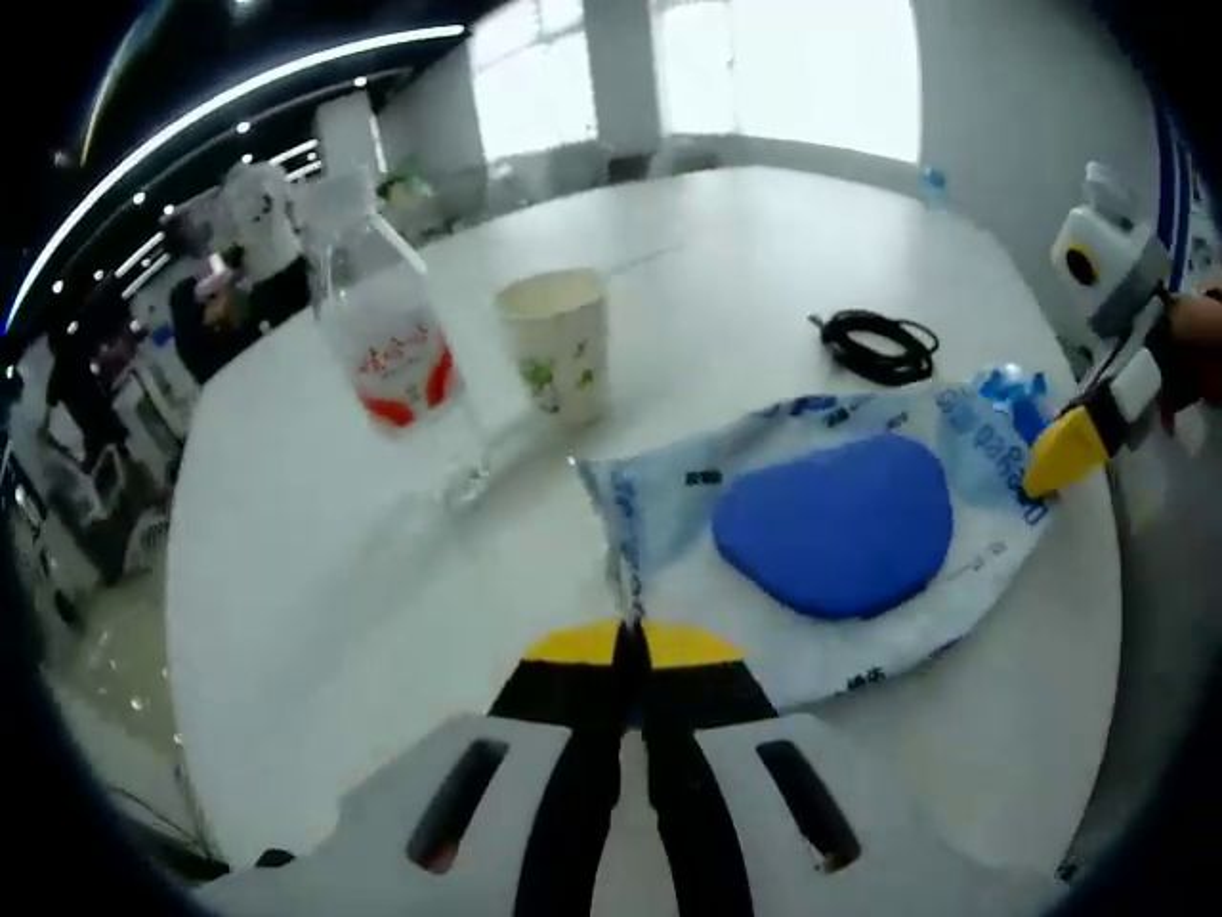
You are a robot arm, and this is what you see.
**Question:** What width must the gripper clear to close on the paper cup?
**Answer:** ~50 millimetres

**Question:** Compute the depth of the paper cup in camera coordinates.
**Answer:** ~199 millimetres

**Question:** Along the viewing direction, how far away is the white table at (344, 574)?
**Answer:** ~174 millimetres

